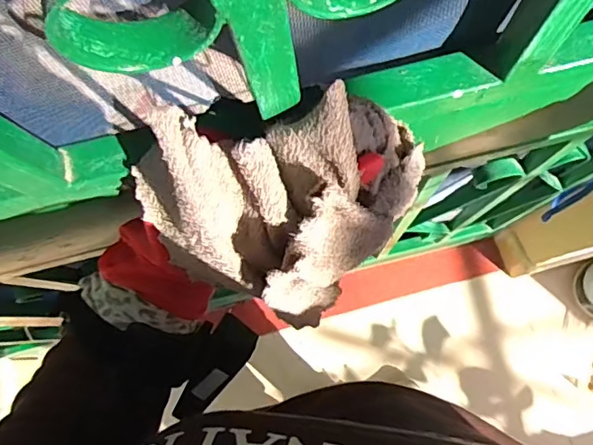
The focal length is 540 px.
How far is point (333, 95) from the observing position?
0.236 m

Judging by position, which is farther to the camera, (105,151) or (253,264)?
(105,151)

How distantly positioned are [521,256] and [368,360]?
0.419 meters

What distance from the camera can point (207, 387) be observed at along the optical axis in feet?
1.164

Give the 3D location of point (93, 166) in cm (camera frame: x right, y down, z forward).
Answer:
(-11.0, -3.1, 29.7)

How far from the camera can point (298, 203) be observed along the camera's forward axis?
0.808 ft

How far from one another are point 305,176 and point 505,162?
0.394 m

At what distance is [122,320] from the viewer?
0.321 metres

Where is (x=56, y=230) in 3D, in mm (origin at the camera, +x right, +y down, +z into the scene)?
(-157, 5, 361)

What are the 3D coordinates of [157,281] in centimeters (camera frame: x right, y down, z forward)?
(-8.0, 3.4, 31.5)

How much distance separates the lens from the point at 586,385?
119.8 centimetres

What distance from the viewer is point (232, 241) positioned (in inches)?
10.06

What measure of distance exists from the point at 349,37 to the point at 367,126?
0.047m

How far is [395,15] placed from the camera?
0.834ft

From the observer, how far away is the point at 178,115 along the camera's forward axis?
0.802 feet

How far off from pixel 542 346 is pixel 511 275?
17.5 centimetres

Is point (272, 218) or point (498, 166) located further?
point (498, 166)

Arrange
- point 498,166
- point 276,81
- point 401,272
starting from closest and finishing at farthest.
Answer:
point 276,81
point 498,166
point 401,272

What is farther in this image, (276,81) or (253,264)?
(253,264)

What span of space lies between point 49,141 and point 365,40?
0.175 metres

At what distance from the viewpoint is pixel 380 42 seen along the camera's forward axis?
0.278 m

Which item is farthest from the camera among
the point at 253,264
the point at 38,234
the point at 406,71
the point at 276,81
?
the point at 38,234

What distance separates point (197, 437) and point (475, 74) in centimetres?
23.1
